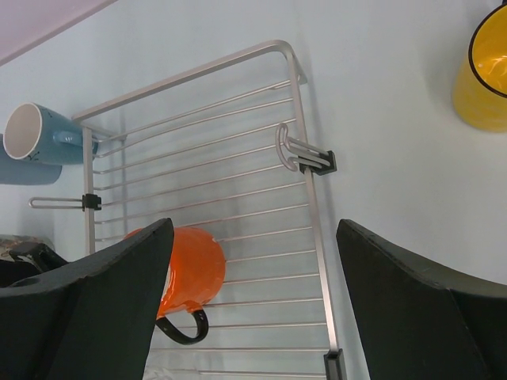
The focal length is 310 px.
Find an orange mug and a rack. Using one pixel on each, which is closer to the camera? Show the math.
Orange mug: pixel (196, 276), depth ≈ 30.3 cm
Rack: pixel (207, 166), depth ≈ 42.0 cm
Depths: 30.3 < 42.0
Closer to the camera: orange mug
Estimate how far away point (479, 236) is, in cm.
29.4
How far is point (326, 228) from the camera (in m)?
0.35
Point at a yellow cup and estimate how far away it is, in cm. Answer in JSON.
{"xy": [479, 93], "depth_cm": 25.0}
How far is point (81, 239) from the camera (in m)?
0.49
